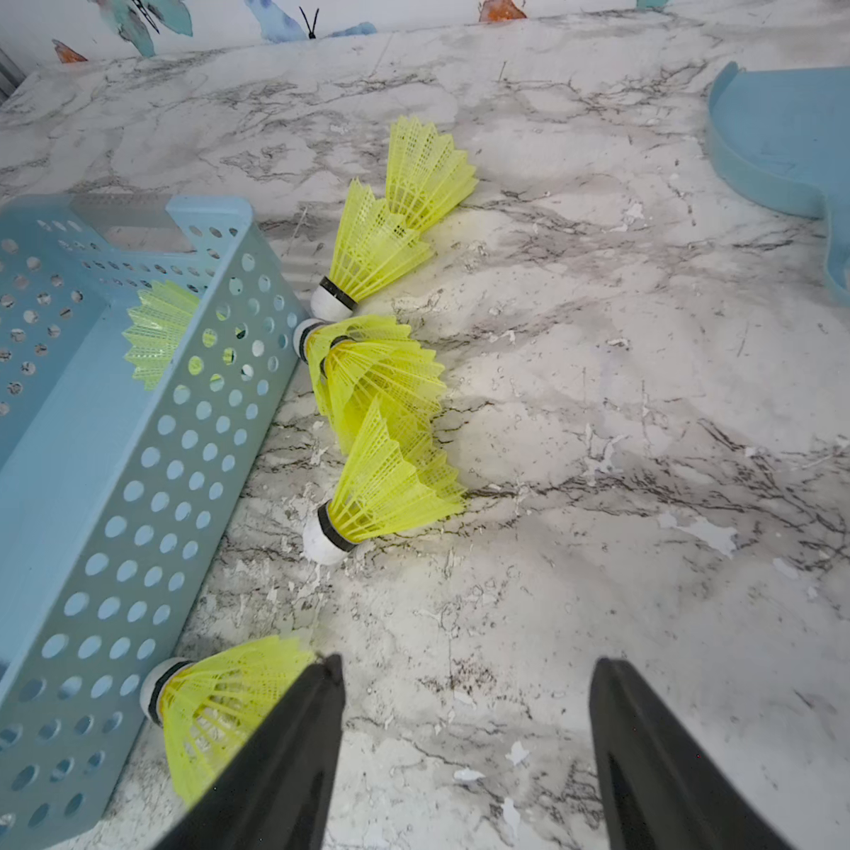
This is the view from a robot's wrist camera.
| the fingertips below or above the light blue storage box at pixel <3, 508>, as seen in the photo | below |
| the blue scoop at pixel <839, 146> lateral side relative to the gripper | right |
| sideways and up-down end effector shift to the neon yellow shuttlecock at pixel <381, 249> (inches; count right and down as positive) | [-2, -2] |
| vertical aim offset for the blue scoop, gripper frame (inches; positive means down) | -4 |
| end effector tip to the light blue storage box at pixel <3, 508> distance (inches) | 14 |
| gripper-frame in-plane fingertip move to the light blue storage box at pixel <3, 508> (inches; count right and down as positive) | [-11, 4] |
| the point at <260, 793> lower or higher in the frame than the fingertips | lower |
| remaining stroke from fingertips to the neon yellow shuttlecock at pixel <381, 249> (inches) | 9 |
